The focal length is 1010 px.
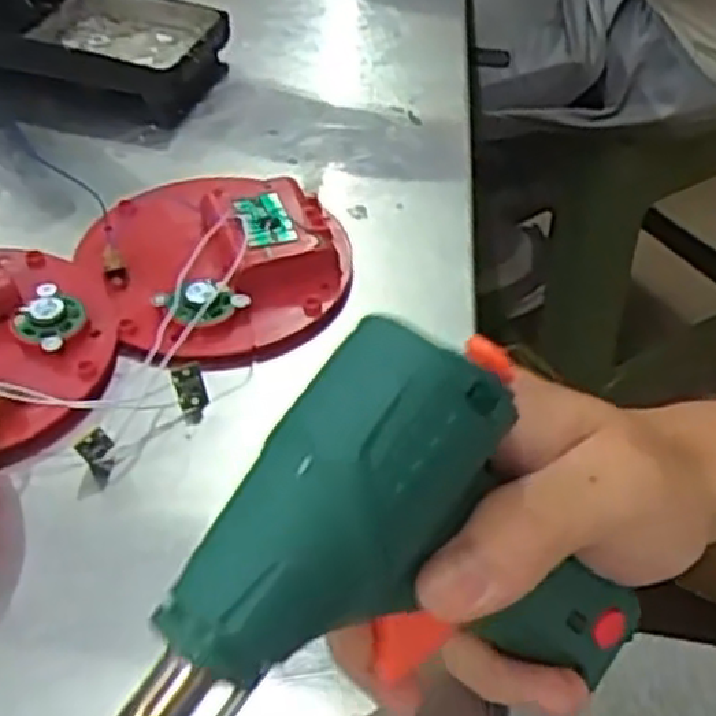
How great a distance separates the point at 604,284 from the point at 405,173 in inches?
29.56

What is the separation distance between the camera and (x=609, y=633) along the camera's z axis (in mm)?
290

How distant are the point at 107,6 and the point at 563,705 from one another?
0.51 metres

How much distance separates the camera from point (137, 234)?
1.564ft

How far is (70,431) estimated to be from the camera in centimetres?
39.3

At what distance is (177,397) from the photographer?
0.40 m

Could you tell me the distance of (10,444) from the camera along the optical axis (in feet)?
1.27

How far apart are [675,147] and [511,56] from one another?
0.876 ft

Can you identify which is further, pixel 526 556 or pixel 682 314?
pixel 682 314

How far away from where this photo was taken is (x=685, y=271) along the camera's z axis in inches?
52.75

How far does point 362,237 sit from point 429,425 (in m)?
0.28

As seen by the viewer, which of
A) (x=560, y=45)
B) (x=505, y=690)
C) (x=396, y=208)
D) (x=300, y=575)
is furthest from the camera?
(x=560, y=45)

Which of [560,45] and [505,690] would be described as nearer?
[505,690]

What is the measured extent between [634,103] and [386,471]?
0.85 meters

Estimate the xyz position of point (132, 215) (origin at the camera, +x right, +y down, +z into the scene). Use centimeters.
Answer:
(-10.7, -6.7, 48.8)

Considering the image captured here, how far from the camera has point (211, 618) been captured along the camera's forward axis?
0.21 m

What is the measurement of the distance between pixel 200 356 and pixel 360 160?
162 millimetres

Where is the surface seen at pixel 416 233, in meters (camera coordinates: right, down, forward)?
(0.028, -0.059, 0.485)

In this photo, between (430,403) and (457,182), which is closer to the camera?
(430,403)

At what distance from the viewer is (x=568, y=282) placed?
1206 mm

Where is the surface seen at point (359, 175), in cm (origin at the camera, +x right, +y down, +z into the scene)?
(0.1, -9.2, 51.8)

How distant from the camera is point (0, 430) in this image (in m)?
0.39

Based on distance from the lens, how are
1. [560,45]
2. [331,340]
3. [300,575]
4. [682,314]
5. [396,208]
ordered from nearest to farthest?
[300,575] → [331,340] → [396,208] → [560,45] → [682,314]
